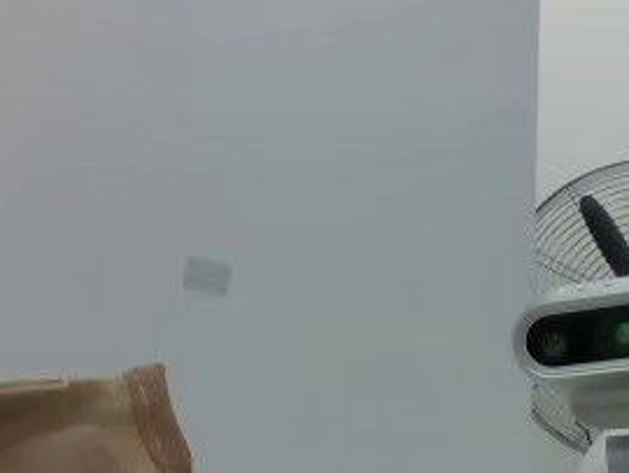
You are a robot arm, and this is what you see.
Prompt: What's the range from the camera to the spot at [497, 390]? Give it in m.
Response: 0.872 meters

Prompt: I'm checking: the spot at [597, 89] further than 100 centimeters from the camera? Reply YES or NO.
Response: YES

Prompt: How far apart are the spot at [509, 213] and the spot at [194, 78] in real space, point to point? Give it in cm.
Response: 21.9 centimeters

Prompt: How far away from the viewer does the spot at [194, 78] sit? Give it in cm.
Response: 92.1 centimeters

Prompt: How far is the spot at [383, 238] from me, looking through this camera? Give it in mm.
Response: 890 millimeters

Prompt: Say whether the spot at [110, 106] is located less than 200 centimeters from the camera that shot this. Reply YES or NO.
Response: YES

